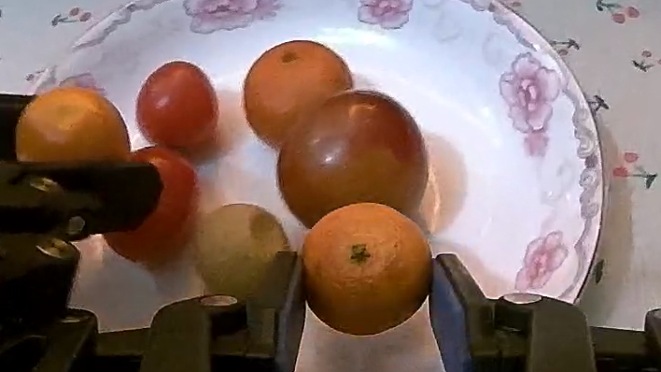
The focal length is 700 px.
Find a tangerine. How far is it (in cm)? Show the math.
Pixel: (295, 92)
Opposite edges: (247, 122), (331, 50)
Apparent span = sqrt((331 - 247)**2 + (122 - 50)**2) = 111 px
Real span ~ 3.4 cm
Distance from the camera = focal length * real span / apparent span = 700 * 3.4 / 111 = 21.4 cm
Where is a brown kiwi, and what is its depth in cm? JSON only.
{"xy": [241, 236], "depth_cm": 17.5}
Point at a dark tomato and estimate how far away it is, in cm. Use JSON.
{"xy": [353, 160], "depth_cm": 17.7}
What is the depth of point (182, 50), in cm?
24.3
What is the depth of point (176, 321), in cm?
9.0
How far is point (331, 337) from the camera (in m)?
0.18
